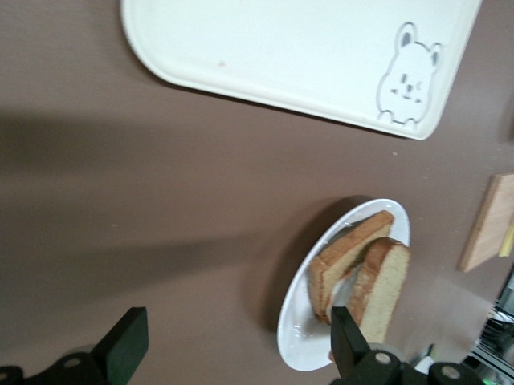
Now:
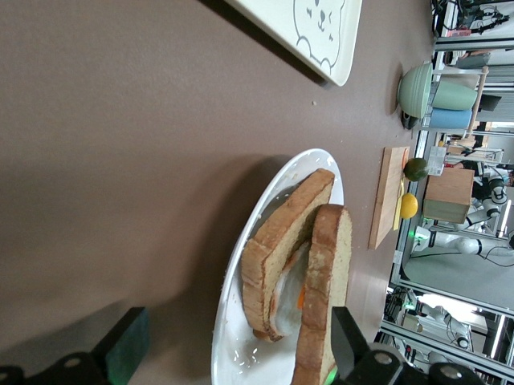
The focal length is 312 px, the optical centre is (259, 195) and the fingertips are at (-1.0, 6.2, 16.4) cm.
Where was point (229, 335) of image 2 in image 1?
[295, 311]
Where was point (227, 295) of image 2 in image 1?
[294, 288]
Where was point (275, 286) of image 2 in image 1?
[332, 288]
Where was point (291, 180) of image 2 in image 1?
[357, 218]
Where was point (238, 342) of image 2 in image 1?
[302, 317]
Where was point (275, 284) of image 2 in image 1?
[332, 287]
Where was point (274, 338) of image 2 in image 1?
[329, 323]
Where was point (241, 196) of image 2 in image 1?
[318, 225]
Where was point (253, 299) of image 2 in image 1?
[315, 293]
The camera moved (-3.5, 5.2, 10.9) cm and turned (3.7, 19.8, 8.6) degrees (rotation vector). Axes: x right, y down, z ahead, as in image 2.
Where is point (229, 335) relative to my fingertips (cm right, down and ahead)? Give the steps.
In image 1: (295, 311)
Lens distortion: small
With the camera's turn undone = (295, 311) rotated by (-3.7, -19.8, -8.6) degrees = (205, 337)
Disparity in x = 205 - 229 = -24 px
Pixels from centre = 205 - 259 = -54 px
Depth = (focal length × move right - pixels from centre × move ahead) / disparity = (312 × (-3.5) - (-54) × 10.9) / (-24) = (-1092 - (-588.6)) / (-24) = -503.4 / (-24) = 21.0 cm
Right of the camera = (x - centre x) × depth / focal length = (229 - 259) × 21.0 / 312 = -2.0 cm
Down from the camera = (y - centre y) × depth / focal length = (335 - 195) × 21.0 / 312 = 9.4 cm
From the fingertips = (right, down, depth) - fingertips = (-2.0, 9.4, 21.0) - (-1.0, 6.2, 16.4) = (-1.0, 3.2, 4.6) cm
Would the fingertips close on that exact spot? no
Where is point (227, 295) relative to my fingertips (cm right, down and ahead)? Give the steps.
In image 1: (294, 288)
Lens distortion: small
With the camera's turn undone = (294, 288) rotated by (-3.7, -19.8, -8.6) degrees = (200, 314)
Disparity in x = 200 - 227 = -27 px
Pixels from centre = 200 - 259 = -59 px
Depth = (focal length × move right - pixels from centre × move ahead) / disparity = (312 × (-3.5) - (-59) × 10.9) / (-27) = (-1092 - (-643.1)) / (-27) = -448.9 / (-27) = 16.6 cm
Right of the camera = (x - centre x) × depth / focal length = (227 - 259) × 16.6 / 312 = -1.7 cm
Down from the camera = (y - centre y) × depth / focal length = (295 - 195) × 16.6 / 312 = 5.3 cm
From the fingertips = (right, down, depth) - fingertips = (-1.7, 5.3, 16.6) - (-1.0, 6.2, 16.4) = (-0.7, -0.9, 0.2) cm
Would the fingertips close on that exact spot? yes
